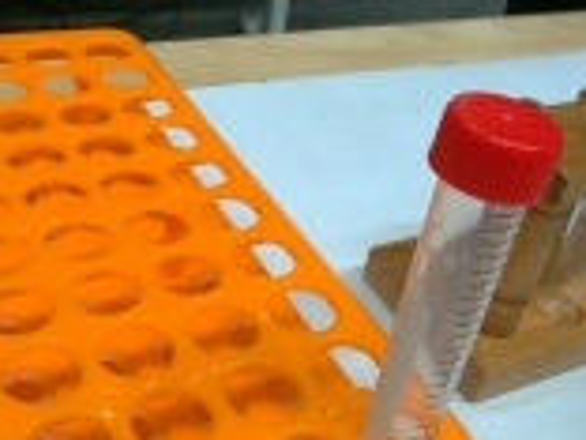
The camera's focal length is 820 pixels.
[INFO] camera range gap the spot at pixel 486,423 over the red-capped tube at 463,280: 4.1 inches.
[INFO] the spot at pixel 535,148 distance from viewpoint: 5.3 inches.
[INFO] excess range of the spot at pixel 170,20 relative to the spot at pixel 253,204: 70.8 inches.
